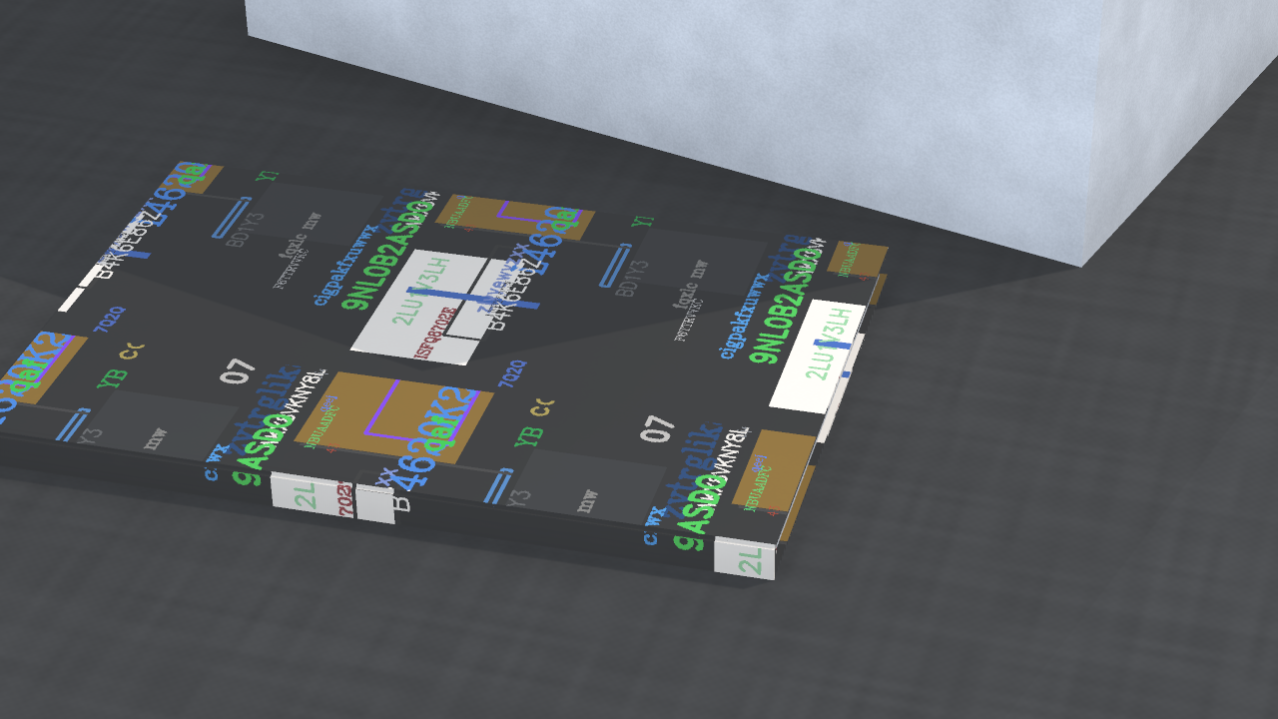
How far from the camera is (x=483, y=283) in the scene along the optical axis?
0.810 m

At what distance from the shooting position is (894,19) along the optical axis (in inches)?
32.53

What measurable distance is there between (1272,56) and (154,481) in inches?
15.86

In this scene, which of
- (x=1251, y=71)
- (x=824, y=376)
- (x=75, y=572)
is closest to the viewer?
(x=75, y=572)

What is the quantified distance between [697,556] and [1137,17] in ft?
0.713

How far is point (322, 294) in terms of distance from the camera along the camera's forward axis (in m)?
0.806

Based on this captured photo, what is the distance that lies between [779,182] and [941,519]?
0.177 meters

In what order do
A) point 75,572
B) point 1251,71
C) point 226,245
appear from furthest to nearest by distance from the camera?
point 1251,71 > point 226,245 > point 75,572

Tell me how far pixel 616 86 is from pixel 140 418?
209 mm

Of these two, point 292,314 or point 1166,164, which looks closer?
point 292,314

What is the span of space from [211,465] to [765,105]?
0.719 ft

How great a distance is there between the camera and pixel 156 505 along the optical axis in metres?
0.740

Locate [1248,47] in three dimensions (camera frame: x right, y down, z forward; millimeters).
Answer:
(191, -98, 914)

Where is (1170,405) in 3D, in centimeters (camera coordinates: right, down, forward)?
(14.1, 1.2, 77.2)

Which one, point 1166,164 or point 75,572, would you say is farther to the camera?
point 1166,164

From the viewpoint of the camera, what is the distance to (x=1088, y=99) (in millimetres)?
805

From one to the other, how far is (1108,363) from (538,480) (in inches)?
6.57

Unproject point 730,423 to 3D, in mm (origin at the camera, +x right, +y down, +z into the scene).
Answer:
(24, 17, 749)

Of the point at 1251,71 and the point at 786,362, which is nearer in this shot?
the point at 786,362

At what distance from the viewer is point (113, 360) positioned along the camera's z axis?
779mm

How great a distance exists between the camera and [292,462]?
737 millimetres

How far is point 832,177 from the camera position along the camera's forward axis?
865 mm

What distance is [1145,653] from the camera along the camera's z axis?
68.4 centimetres
